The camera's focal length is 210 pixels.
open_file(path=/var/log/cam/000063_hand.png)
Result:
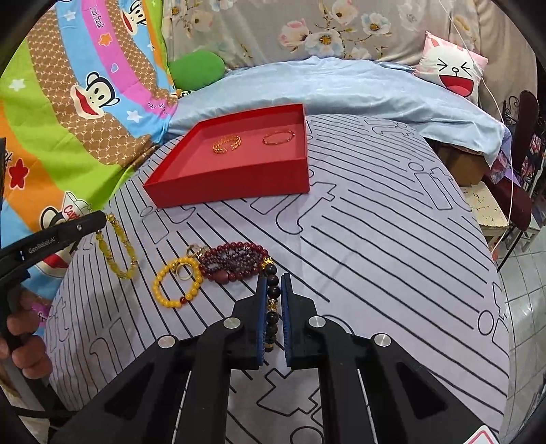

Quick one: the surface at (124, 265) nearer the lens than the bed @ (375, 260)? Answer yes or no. no
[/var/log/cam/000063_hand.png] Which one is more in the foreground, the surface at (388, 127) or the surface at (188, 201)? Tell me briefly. Should be the surface at (188, 201).
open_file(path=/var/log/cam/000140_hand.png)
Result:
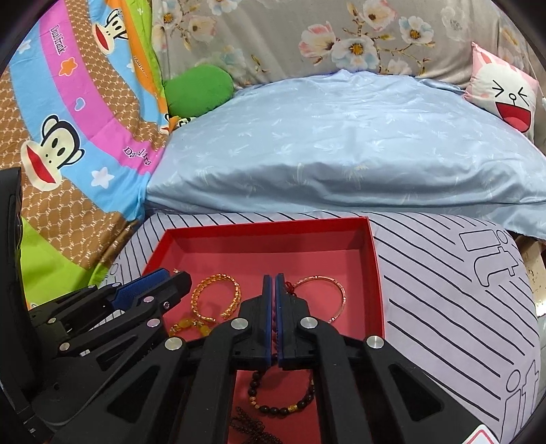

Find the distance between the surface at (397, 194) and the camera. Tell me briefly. About 28.3 centimeters from the camera.
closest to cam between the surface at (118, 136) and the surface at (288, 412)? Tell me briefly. Closer: the surface at (288, 412)
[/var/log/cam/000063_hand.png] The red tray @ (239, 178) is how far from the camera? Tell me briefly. Roughly 24.8 centimeters from the viewpoint.
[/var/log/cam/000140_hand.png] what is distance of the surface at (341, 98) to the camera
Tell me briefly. I'd estimate 52.6 centimeters.
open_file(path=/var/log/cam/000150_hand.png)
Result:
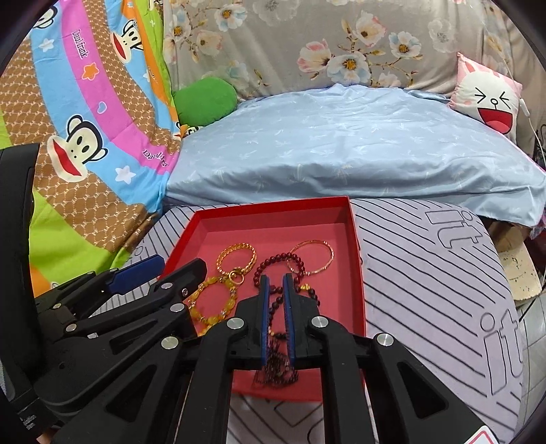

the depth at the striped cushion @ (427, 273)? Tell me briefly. 20.5 centimeters.
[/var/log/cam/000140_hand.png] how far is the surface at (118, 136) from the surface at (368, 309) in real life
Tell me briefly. That's roughly 68.9 centimeters.
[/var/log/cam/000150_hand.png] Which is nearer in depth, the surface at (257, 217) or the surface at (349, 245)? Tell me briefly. The surface at (349, 245) is closest.
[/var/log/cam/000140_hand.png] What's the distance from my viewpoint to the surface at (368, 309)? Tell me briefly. Close to 16.5 centimeters.
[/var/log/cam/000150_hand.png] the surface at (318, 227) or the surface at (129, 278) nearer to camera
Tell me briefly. I'd say the surface at (129, 278).
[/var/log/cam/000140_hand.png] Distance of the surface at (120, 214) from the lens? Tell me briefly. Estimated at 36.1 centimeters.
